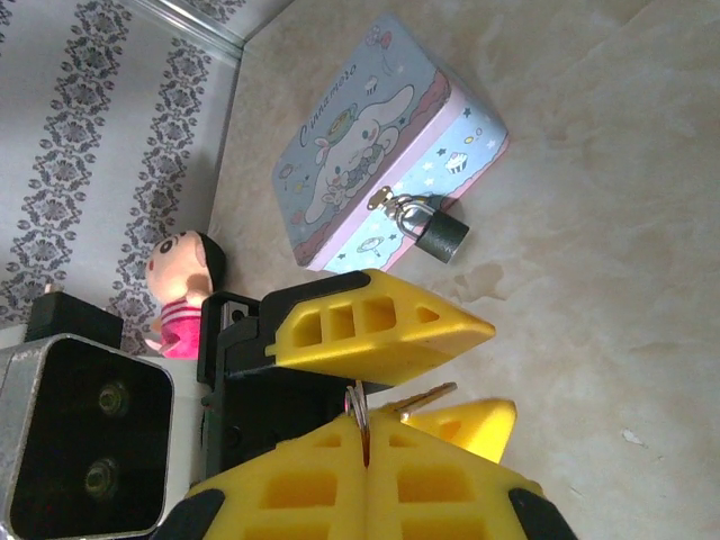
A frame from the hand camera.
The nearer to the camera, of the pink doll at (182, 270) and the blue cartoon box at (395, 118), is the blue cartoon box.
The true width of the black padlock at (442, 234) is 0.030 m.
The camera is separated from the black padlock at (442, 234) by 0.318 m.
